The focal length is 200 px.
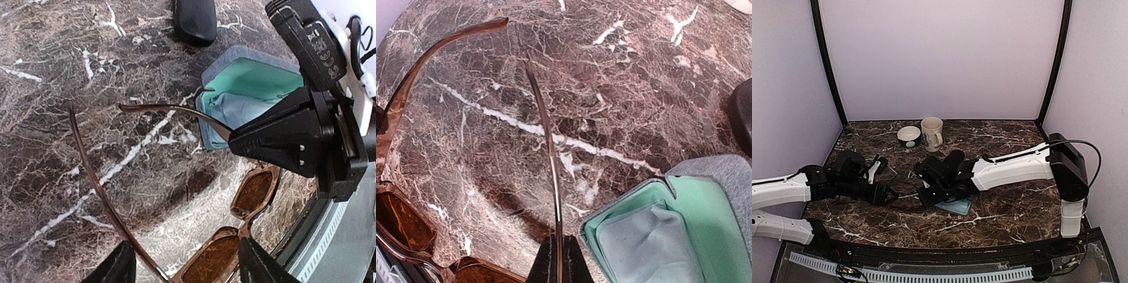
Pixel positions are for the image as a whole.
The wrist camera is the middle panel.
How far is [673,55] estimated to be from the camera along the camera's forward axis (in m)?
0.14

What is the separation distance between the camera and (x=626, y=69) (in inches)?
5.95

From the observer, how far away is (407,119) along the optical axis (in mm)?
202

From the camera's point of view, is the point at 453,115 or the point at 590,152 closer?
the point at 590,152

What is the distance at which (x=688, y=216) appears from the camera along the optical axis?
104 mm

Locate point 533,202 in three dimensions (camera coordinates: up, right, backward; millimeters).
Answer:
(-47, -20, -152)

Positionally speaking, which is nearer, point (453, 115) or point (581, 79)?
point (581, 79)

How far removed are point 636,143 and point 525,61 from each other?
0.392ft

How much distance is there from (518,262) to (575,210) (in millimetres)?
69

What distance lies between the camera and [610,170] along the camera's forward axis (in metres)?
0.14

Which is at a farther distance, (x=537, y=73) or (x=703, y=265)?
(x=537, y=73)

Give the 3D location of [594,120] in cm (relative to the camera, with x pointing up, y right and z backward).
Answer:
(1.6, 2.8, -15.1)

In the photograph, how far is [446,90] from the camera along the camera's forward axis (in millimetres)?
192

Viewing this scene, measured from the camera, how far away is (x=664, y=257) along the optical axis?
0.378ft

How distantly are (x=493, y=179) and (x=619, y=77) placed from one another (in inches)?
5.24

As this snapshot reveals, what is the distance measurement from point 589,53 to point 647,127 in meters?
0.08

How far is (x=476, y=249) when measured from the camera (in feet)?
0.51
